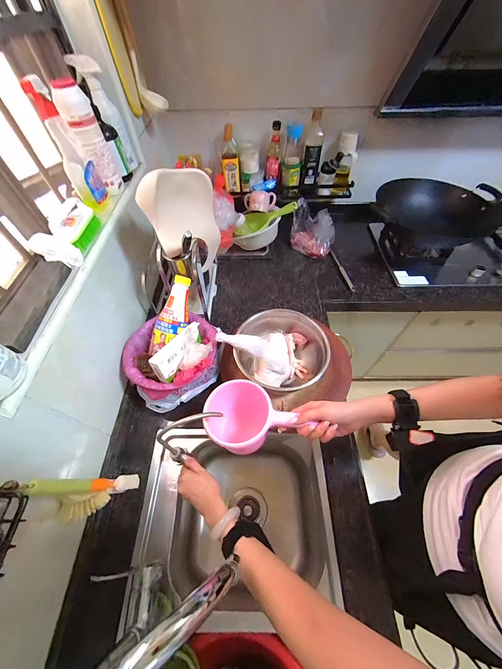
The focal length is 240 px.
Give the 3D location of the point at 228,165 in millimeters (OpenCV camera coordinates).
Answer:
(-87, -644, 954)

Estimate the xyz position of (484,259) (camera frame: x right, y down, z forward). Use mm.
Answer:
(918, -294, 967)

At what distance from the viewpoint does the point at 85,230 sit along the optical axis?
0.541m

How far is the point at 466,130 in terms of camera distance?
0.907 m

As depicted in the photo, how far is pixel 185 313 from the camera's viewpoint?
63.7 centimetres

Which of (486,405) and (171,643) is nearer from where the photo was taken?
(171,643)

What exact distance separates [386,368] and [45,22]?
1.731 metres

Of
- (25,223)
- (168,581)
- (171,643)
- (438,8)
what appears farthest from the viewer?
(438,8)

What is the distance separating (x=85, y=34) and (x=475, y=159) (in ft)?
4.449

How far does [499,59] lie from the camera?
708 millimetres

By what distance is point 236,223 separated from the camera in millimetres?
940

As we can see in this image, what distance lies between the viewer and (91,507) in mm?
411

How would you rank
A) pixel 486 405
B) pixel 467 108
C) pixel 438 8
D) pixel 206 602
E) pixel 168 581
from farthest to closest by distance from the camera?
pixel 467 108 → pixel 438 8 → pixel 168 581 → pixel 486 405 → pixel 206 602

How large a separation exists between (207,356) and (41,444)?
0.422m

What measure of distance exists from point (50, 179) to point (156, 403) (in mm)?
575

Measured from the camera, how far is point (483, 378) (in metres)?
0.377

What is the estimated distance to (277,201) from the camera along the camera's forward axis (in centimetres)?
104.9

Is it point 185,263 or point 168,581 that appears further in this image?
point 185,263

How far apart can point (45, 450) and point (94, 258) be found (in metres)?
0.455

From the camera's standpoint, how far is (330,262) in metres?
1.016

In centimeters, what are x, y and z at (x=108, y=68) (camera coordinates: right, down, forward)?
(-35.5, -66.1, 62.9)

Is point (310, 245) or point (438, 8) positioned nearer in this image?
point (438, 8)

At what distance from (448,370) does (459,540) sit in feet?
4.398
